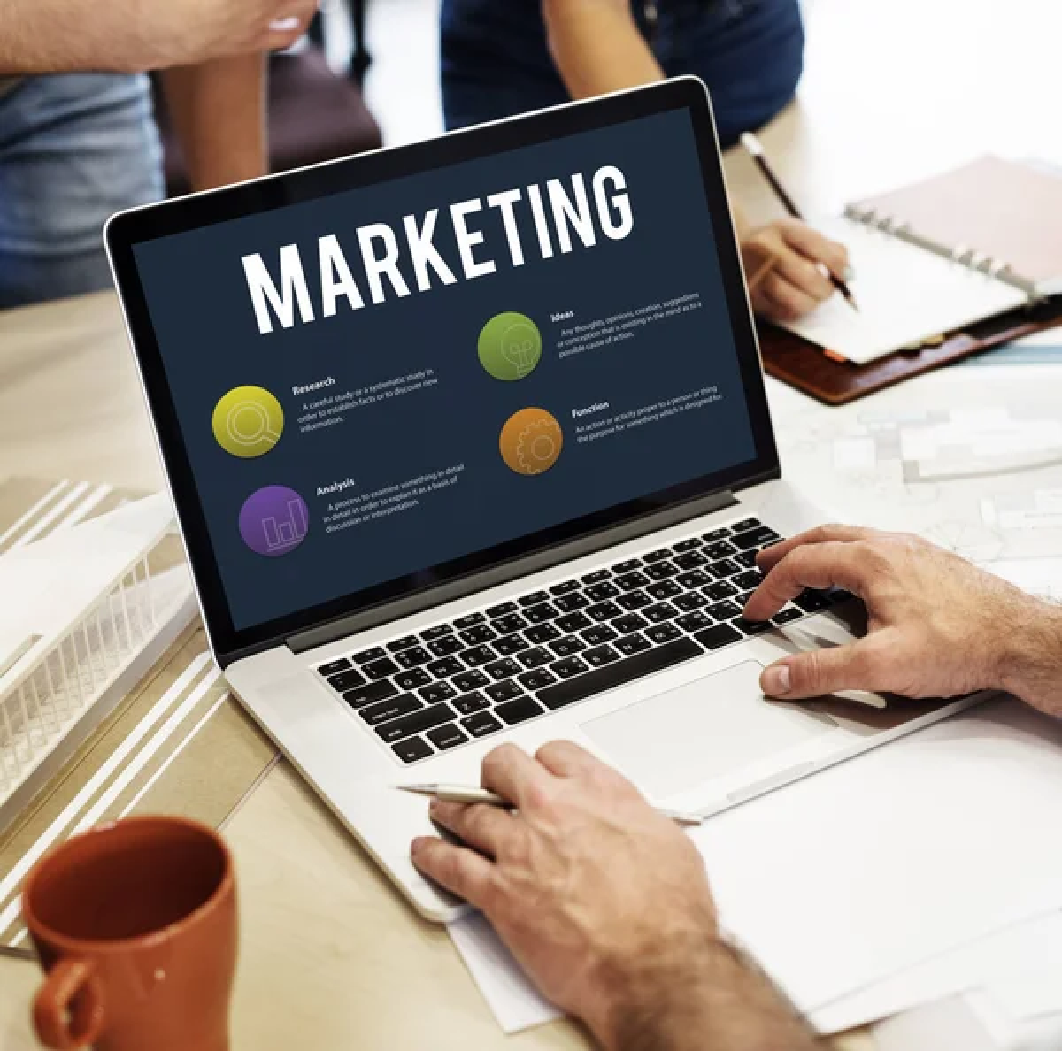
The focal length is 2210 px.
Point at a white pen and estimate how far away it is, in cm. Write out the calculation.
Location: (498, 802)
Opposite edges: (399, 788), (703, 820)
Apparent span = √((703 - 399)² + (820 - 788)²) = 306 px
Actual span ≈ 13.8 cm
Depth = focal length × actual span / apparent span = 2210 × 13.8 / 306 = 99.7 cm
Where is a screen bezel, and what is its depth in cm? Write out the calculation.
Location: (397, 168)
Opposite edges: (158, 439), (726, 216)
Apparent span = √((726 - 158)² + (439 - 216)²) = 610 px
Actual span ≈ 31.4 cm
Depth = focal length × actual span / apparent span = 2210 × 31.4 / 610 = 113.8 cm
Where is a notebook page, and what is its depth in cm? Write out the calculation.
Location: (898, 296)
Opposite edges: (783, 322), (1020, 291)
Apparent span = √((1020 - 783)² + (322 - 291)²) = 239 px
Actual span ≈ 15.8 cm
Depth = focal length × actual span / apparent span = 2210 × 15.8 / 239 = 146.1 cm
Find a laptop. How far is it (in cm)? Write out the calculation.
Location: (489, 460)
Opposite edges: (291, 177), (715, 807)
Apparent span = √((715 - 291)² + (807 - 177)²) = 759 px
Actual span ≈ 39.3 cm
Depth = focal length × actual span / apparent span = 2210 × 39.3 / 759 = 114.4 cm
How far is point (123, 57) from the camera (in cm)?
145.6
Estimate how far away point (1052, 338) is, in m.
1.442
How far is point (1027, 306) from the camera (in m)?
1.459
